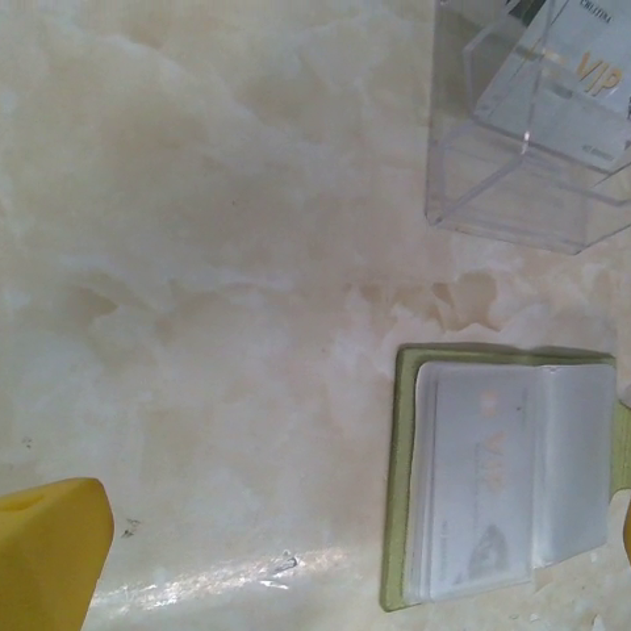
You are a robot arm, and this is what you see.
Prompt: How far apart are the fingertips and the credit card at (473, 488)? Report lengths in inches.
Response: Close to 5.4 in.

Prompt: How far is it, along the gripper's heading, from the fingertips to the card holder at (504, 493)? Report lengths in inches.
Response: It's 4.0 in.

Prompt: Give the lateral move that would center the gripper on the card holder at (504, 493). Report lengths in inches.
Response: Approximately 2.4 in right.

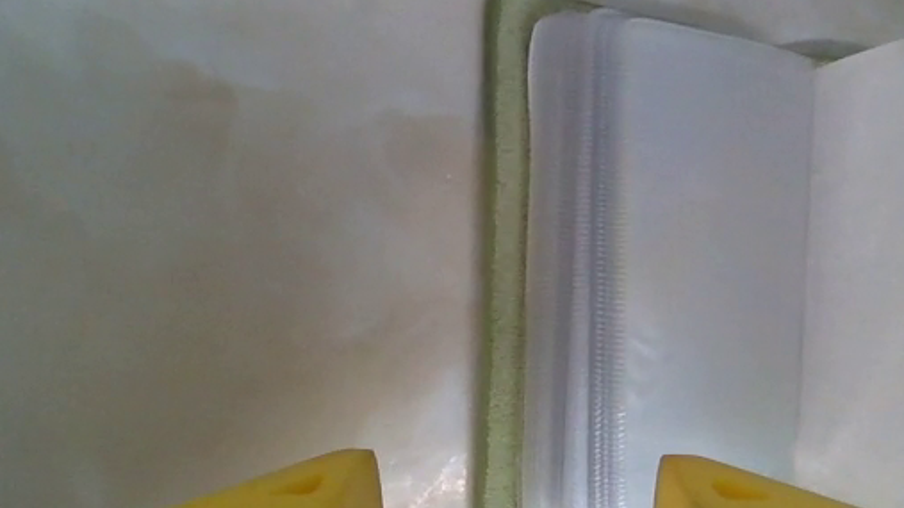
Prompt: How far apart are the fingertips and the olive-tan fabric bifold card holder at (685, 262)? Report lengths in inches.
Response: Close to 2.6 in.

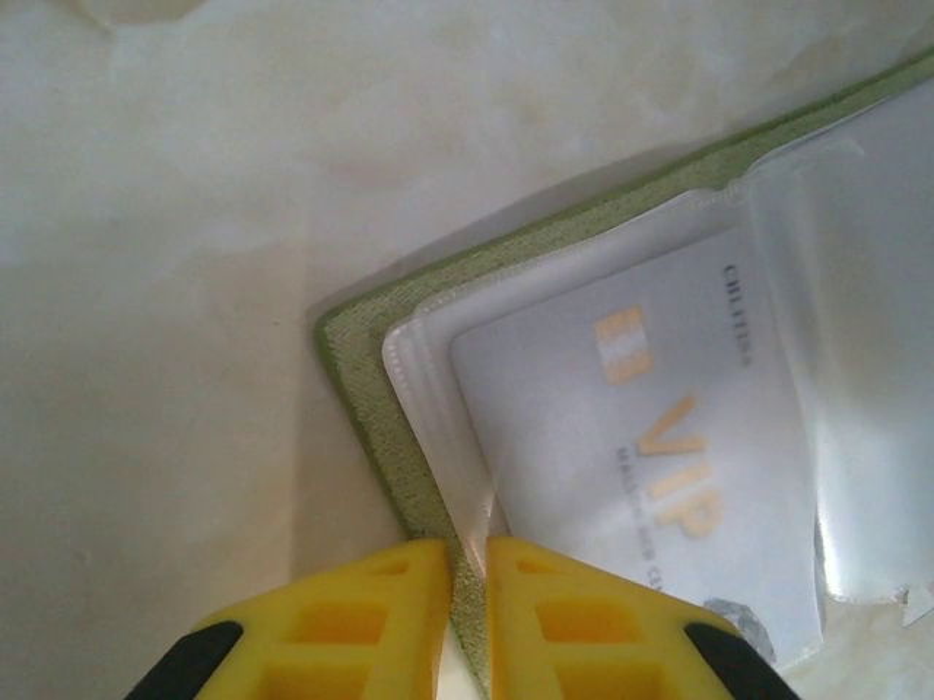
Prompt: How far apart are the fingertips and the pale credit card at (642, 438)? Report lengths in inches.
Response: Close to 1.4 in.

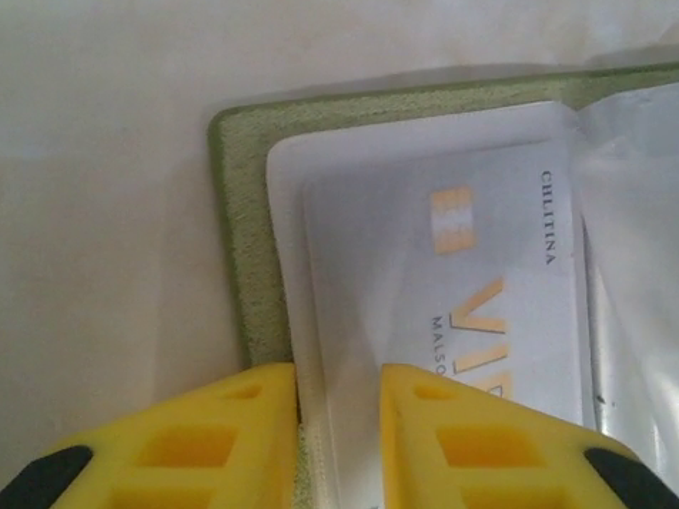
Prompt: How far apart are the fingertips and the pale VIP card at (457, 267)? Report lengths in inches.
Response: Close to 1.2 in.

